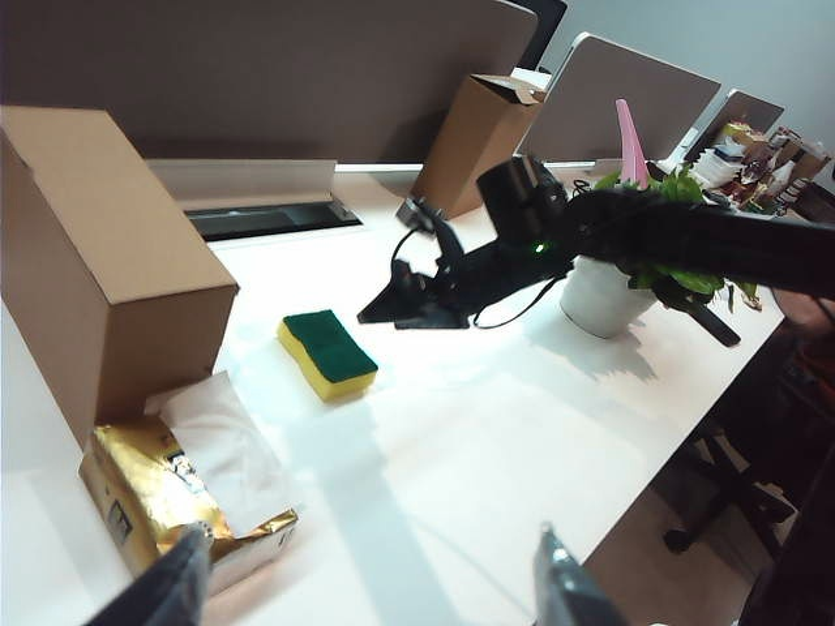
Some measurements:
Question: Compute the lateral displacement of the tissue pack at [146, 488] from the center of the fingertips. Give it in cm.
Answer: 18.8 cm to the left.

Question: how far forward must the claw go to be level with the tissue pack at [146, 488]
Give it in cm.
Answer: ~23.6 cm.

Question: By how much, and which way, is the slanted carton at [118, 294] off to the side of the gripper (cm)?
Answer: 19.1 cm to the left.

